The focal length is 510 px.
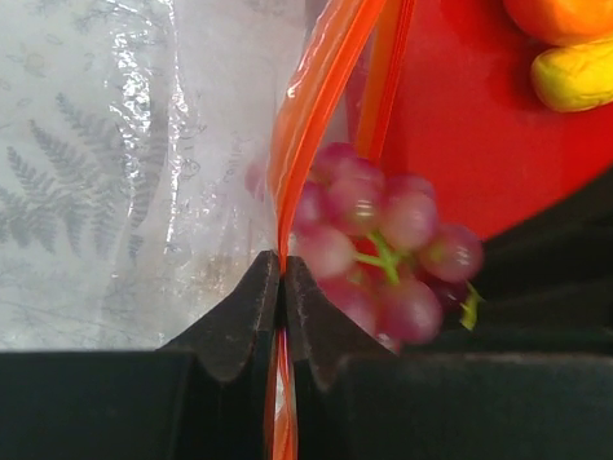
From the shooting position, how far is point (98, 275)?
285mm

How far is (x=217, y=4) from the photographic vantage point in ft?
0.889

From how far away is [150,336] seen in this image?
1.005 feet

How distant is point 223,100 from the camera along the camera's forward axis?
286 millimetres

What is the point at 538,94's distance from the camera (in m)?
0.342

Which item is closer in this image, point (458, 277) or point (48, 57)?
point (458, 277)

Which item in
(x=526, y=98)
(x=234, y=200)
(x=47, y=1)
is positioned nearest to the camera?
(x=47, y=1)

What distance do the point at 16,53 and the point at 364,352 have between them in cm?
24.7

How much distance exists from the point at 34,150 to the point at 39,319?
9.5 centimetres

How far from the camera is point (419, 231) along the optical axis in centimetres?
15.1

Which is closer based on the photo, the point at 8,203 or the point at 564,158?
the point at 8,203

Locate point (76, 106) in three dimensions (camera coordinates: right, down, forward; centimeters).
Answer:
(-12.0, -6.5, 25.8)

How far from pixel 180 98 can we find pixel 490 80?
210 millimetres

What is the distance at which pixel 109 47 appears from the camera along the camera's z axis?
256 mm

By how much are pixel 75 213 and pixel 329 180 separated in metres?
0.177

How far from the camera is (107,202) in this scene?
276 mm

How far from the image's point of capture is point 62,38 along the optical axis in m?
0.247

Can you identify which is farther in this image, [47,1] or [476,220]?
[476,220]

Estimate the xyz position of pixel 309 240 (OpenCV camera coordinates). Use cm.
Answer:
(0.1, 0.3, 14.7)

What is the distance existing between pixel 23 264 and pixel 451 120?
0.910 ft

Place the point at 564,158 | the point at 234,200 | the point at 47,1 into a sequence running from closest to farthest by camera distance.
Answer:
the point at 47,1 → the point at 234,200 → the point at 564,158

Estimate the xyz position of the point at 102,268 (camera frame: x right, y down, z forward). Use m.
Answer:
(-0.116, 0.022, 0.285)
